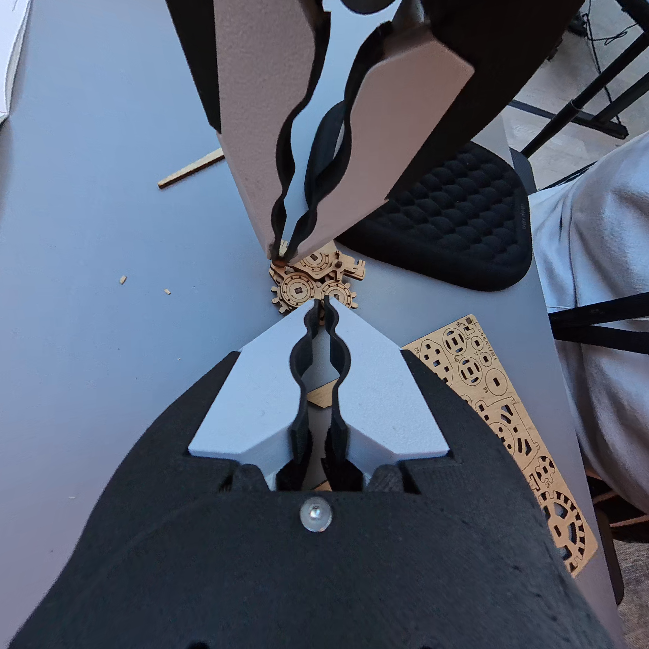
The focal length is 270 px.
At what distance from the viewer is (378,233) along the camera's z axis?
0.565 ft

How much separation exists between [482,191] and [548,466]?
20.1cm

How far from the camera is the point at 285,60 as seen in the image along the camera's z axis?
7.0cm

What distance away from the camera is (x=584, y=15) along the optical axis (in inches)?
84.06

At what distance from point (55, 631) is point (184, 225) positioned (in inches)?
6.27

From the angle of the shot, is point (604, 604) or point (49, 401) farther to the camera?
point (604, 604)

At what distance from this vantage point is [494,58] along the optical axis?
0.066 meters

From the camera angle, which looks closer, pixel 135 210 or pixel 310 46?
pixel 310 46

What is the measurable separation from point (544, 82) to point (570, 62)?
47.0 cm

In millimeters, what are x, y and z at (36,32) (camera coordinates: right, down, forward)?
(-170, -172, 161)

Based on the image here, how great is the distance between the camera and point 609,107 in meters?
1.760

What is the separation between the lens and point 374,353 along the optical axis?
0.094 metres

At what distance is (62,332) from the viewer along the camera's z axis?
12.6 cm

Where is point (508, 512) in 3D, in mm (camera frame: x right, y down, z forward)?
(36, 37, 54)

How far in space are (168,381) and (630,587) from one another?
175.5cm

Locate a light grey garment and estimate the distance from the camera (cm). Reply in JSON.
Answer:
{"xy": [604, 281], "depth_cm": 21.6}

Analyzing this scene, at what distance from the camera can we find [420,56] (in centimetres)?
6.7
